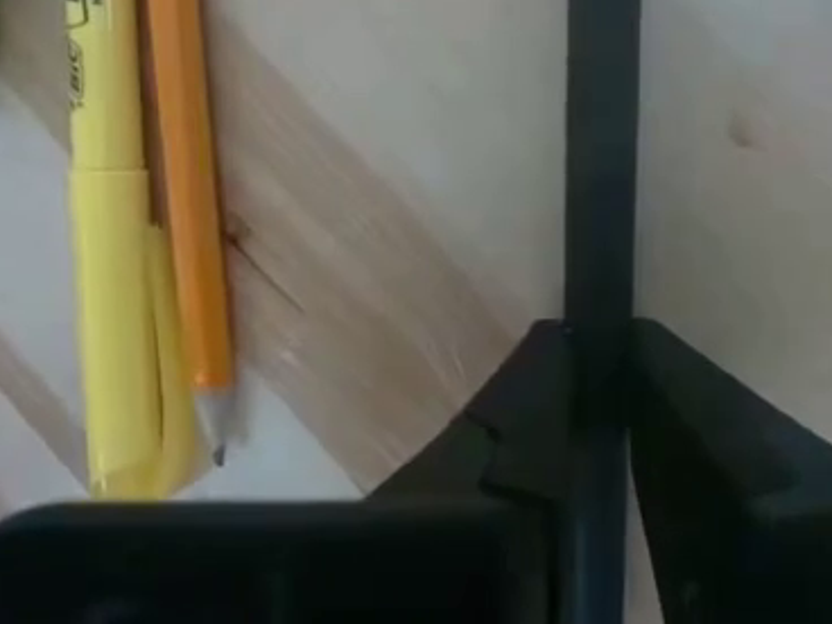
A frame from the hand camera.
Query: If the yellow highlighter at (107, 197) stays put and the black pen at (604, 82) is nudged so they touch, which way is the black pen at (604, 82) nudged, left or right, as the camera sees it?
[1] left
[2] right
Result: 1
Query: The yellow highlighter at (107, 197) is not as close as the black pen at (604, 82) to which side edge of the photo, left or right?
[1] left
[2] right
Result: 2
